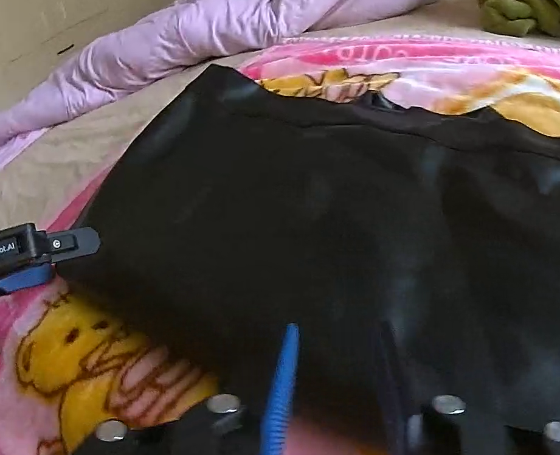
Q: Distance between the spot at (269,128) and the spot at (444,429) please
A. 266 mm
B. 36 mm
C. 137 mm
D. 70 mm
A: A
Q: Estimate depth: the spot at (306,151).
A. 834 mm
B. 263 mm
C. 387 mm
D. 568 mm
A: B
Q: So how far away from us is the spot at (444,429) in this picture?
A. 34 mm
B. 65 mm
C. 125 mm
D. 239 mm
A: B
Q: Which of the spot at (281,148) or the spot at (95,152) is the shorter distance from the camera?
A. the spot at (95,152)
B. the spot at (281,148)
A: B
Q: Say the depth of the spot at (200,435).
A. 143 mm
B. 305 mm
C. 67 mm
A: C
Q: camera to the spot at (269,128) distance pls
A. 297 mm
B. 200 mm
C. 135 mm
A: A
Q: Calculate the distance from the spot at (200,435) to the spot at (281,148).
A. 980 mm
B. 233 mm
C. 478 mm
A: B
